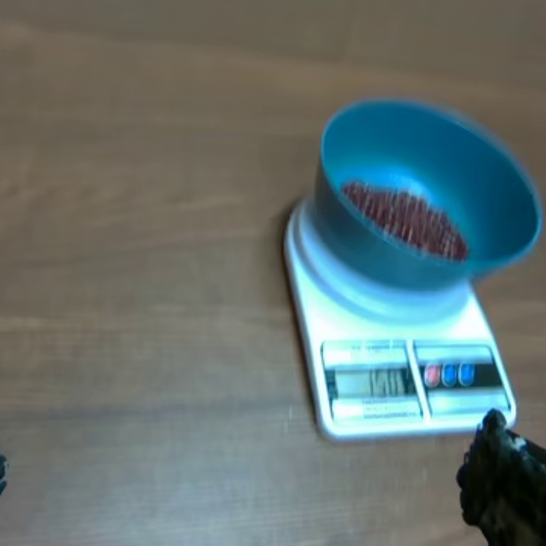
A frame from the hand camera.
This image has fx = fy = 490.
distance from camera to the white scale at 408,378: 13.8 in
distance from camera to the blue bowl at 401,144: 16.8 in
the blue bowl at 401,144 physical width: 6.4 in
